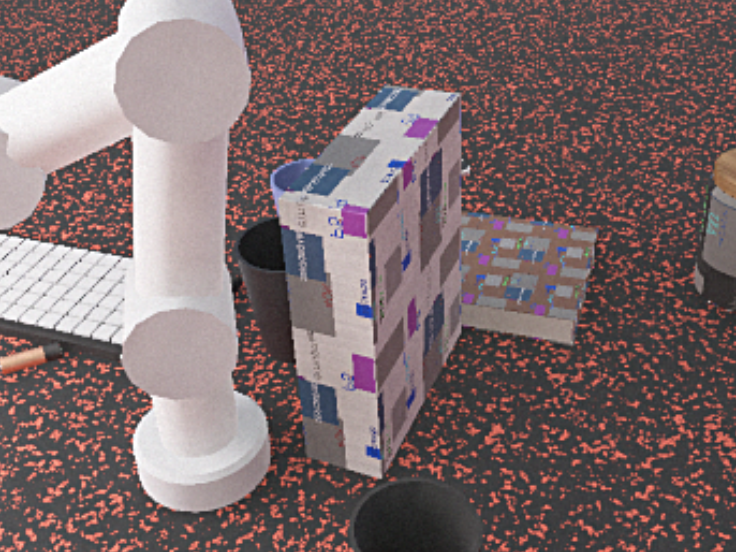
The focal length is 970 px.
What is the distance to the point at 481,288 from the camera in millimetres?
839

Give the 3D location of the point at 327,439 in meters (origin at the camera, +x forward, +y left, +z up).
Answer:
(0.703, 0.030, -0.115)

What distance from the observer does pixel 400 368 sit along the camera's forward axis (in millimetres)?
694

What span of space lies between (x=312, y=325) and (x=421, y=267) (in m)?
0.10

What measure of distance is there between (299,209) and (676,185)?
0.55 meters

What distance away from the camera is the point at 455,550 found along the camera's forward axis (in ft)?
1.96

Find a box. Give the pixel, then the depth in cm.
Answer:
[374,273], 60.8 cm

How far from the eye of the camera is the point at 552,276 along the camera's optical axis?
2.786 ft

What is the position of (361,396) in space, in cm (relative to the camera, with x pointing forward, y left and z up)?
(66.4, 0.5, -8.0)

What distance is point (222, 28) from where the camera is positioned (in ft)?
1.64

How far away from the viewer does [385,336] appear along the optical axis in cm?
65.0

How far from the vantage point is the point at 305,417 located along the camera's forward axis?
0.70m

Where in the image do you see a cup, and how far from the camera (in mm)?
(417, 548), 615 mm

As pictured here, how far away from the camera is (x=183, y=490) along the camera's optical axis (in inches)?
26.37
